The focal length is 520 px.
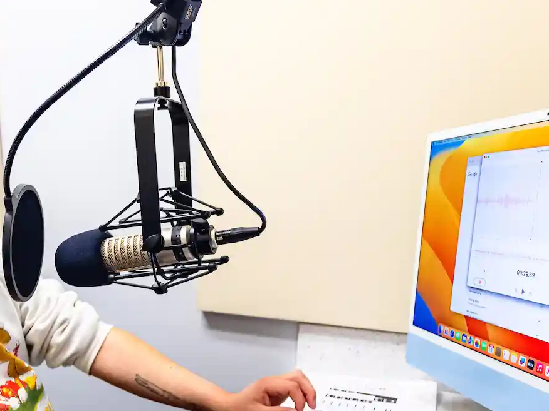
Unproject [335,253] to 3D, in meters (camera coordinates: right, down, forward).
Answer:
(0.13, 0.11, 1.12)

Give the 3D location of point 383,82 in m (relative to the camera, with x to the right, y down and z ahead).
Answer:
(0.21, -0.24, 1.08)

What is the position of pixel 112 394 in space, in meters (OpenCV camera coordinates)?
(-0.44, 0.51, 1.33)

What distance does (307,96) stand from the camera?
1.12m

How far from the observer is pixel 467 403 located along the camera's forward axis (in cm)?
99

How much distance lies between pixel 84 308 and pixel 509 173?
84 cm

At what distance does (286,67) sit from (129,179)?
1.52 ft

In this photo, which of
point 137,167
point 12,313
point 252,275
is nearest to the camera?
point 137,167

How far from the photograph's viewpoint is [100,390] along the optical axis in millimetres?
1336

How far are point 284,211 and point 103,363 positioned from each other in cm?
50

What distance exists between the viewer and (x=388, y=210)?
1.09 m

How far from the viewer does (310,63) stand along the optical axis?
1119 mm

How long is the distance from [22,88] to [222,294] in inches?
30.0

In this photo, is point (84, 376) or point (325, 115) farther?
point (84, 376)

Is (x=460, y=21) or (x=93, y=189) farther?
(x=93, y=189)

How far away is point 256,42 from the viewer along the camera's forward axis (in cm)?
115

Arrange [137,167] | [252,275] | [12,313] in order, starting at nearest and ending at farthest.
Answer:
[137,167] → [12,313] → [252,275]

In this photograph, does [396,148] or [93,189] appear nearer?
[396,148]

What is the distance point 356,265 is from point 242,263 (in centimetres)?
26

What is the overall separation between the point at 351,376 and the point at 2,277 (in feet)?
2.43

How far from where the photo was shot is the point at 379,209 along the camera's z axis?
1091mm

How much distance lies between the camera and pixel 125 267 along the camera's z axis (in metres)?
0.50

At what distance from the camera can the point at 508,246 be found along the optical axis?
737mm
